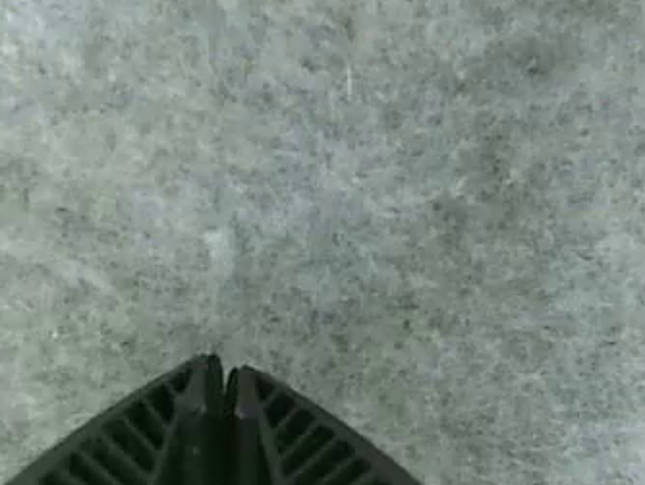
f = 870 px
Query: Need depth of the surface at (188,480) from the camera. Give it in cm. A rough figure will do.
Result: 11 centimetres
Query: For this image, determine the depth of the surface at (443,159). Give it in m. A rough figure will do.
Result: 0.14 metres
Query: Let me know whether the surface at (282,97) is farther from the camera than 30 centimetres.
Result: no
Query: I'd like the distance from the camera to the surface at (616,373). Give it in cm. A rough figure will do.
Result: 15 centimetres
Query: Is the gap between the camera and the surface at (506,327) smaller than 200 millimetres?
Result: yes
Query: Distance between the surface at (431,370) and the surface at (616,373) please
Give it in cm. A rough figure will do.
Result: 3 centimetres
